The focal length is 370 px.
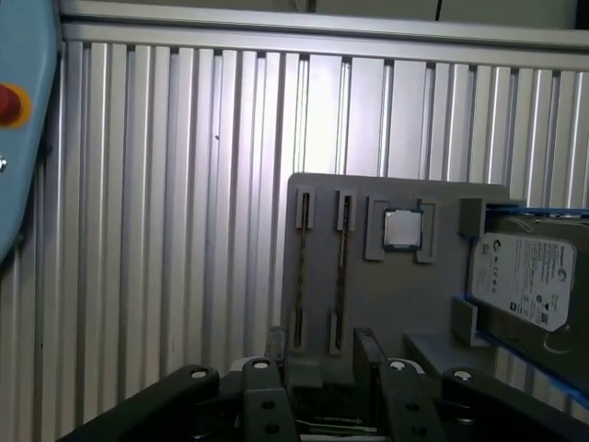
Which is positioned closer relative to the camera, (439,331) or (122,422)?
(122,422)

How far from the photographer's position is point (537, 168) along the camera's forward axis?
13.41 inches

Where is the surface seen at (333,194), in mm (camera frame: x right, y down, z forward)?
(35, -28, 330)

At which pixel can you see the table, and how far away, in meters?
[183,184], 0.338 meters

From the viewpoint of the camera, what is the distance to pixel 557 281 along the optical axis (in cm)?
22.7

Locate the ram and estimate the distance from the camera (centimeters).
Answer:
(302,271), 33.2 centimeters

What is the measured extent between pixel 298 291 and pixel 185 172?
152mm

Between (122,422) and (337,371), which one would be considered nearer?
(122,422)

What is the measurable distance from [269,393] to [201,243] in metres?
0.261

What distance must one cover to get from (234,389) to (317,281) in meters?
0.231

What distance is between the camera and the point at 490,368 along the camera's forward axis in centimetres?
34.8

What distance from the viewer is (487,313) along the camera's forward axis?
0.301 metres

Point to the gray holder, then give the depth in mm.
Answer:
[396,304], 338 mm

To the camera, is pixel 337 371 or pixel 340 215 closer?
pixel 340 215

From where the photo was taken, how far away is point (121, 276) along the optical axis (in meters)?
0.342

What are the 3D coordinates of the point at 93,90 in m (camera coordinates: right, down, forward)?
(-0.186, -0.124, 0.332)

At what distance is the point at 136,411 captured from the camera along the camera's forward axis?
87mm

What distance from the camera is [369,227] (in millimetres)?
324

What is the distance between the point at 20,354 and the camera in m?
0.345

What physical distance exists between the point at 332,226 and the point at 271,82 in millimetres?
144
